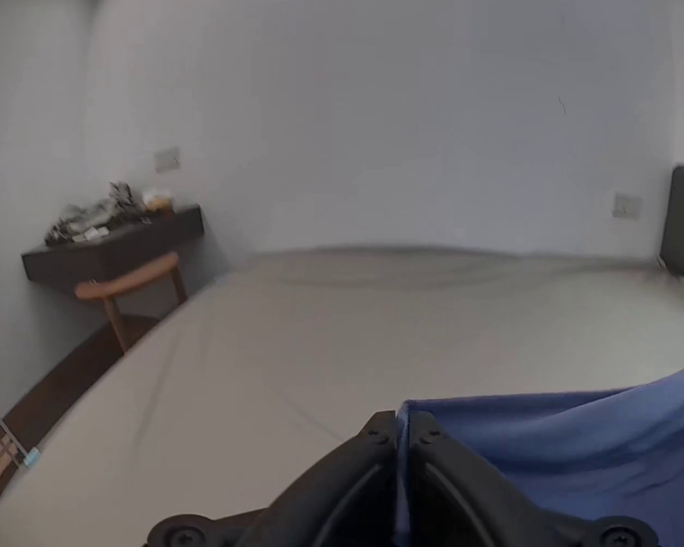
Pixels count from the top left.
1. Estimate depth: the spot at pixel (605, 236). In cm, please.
Depth: 104.3cm.
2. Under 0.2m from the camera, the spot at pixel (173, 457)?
Nope.
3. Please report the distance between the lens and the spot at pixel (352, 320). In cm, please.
The camera is 79.4cm from the spot at pixel (352, 320).
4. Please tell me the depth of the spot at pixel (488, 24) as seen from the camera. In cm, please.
It's roughly 86.8cm from the lens.
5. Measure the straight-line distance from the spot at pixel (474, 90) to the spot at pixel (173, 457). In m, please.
Somewhere around 1.397m.
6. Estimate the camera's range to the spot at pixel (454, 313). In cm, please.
I'd say 77.0cm.
